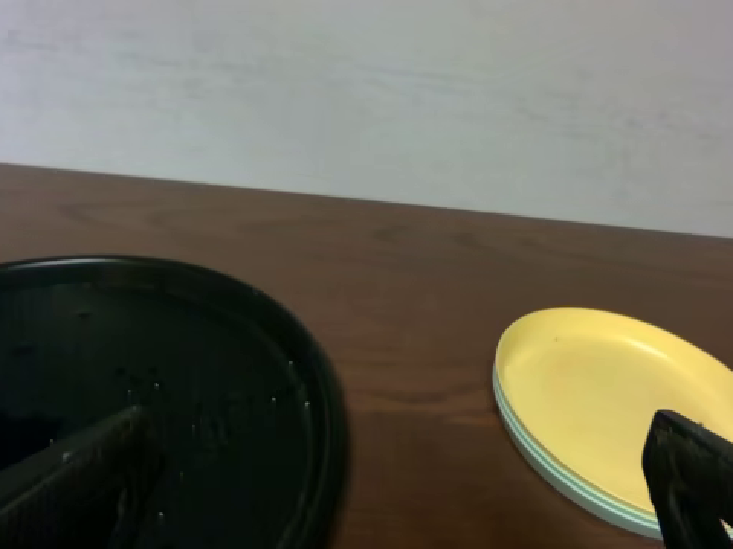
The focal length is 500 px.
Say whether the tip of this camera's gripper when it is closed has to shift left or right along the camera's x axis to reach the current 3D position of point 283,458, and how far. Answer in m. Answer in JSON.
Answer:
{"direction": "left", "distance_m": 0.052}

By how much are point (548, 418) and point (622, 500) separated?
71 mm

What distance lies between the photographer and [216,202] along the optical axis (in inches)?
22.73

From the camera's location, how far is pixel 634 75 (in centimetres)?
51.9

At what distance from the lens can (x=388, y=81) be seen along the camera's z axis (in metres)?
0.533

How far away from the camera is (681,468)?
0.081 meters

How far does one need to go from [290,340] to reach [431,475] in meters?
0.138

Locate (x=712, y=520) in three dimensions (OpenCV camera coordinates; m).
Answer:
(0.057, 0.041, 0.079)

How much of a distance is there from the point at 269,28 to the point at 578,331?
1.379 ft

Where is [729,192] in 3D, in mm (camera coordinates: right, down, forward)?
(446, -100, 580)

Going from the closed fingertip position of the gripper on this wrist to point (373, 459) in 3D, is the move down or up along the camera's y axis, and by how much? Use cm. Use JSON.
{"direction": "down", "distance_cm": 7.4}

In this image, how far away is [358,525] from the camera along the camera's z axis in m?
0.253

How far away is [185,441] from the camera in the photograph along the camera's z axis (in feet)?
0.952

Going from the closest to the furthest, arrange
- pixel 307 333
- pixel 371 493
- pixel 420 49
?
pixel 371 493 → pixel 307 333 → pixel 420 49

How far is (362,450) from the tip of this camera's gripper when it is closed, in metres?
0.212

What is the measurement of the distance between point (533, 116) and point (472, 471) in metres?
0.413

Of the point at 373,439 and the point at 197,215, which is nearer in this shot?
the point at 373,439

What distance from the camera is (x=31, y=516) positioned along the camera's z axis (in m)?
0.068

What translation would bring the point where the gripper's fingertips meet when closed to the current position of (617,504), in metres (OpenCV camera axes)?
(0.126, 0.086, 0.155)

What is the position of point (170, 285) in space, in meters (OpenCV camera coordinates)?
(-0.157, 0.009, 0.406)

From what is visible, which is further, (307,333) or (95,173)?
(95,173)

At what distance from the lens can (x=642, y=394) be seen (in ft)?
1.107

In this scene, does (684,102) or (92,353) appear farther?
(684,102)

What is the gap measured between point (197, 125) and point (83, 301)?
26.0 cm

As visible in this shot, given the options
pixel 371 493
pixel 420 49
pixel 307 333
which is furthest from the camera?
pixel 420 49

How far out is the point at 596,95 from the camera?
532 millimetres

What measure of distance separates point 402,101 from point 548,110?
16.5 cm
